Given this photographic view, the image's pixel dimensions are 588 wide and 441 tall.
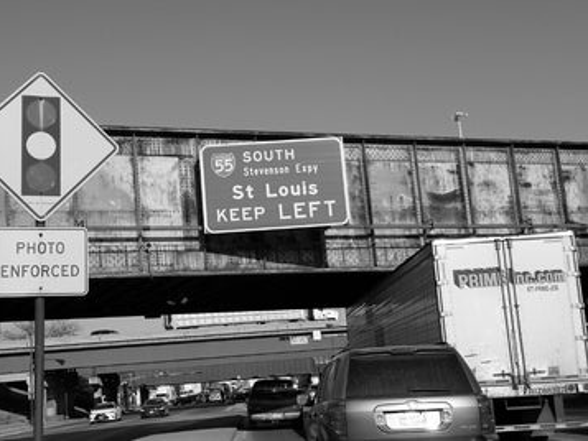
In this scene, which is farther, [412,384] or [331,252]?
[331,252]

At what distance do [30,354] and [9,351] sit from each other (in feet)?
10.3

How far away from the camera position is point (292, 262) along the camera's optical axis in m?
24.0

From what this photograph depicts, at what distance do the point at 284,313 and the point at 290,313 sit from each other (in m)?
1.10

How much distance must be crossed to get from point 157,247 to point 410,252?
22.5ft

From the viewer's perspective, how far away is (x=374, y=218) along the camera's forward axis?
81.5 ft

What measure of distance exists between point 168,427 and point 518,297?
26506 mm

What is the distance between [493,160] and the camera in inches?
1038

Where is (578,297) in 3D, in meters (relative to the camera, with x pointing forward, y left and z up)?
(15.45, -4.58, -1.23)

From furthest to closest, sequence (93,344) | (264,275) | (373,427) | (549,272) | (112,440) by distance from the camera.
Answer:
1. (93,344)
2. (112,440)
3. (264,275)
4. (549,272)
5. (373,427)

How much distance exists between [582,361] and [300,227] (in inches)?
366

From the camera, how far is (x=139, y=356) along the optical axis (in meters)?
68.7

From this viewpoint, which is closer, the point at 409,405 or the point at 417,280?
the point at 409,405

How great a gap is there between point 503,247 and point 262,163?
345 inches

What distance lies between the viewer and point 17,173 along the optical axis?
6.43 m

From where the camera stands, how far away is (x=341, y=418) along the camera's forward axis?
9911 mm

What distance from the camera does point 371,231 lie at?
24.9 meters

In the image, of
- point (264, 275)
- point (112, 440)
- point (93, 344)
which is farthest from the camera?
point (93, 344)

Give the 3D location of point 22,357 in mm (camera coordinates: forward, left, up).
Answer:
(69898, 20480, -10373)

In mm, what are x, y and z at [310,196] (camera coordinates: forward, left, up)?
(23153, -399, 587)

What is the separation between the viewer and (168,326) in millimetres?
67785

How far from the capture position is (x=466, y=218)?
25.7 metres

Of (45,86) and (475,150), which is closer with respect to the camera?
(45,86)
